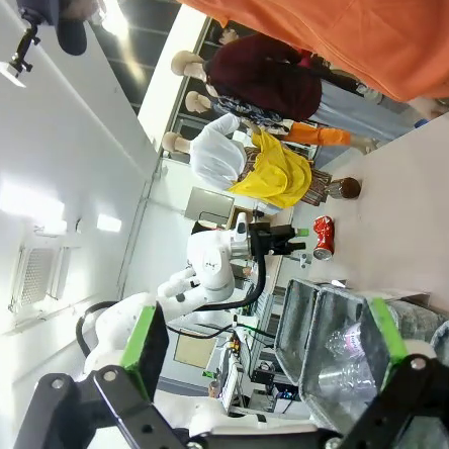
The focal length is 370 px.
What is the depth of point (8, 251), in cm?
216.2
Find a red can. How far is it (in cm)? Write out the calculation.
Pixel: (324, 226)
Edges: (324, 215), (324, 259)
Apparent size = 259 - 215 = 44 px
Physical size ≈ 12.5 cm
Distance from the camera = focal length × physical size / apparent size = 370 × 12.5 / 44 = 105.1 cm
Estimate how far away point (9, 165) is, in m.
2.001
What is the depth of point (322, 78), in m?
2.090
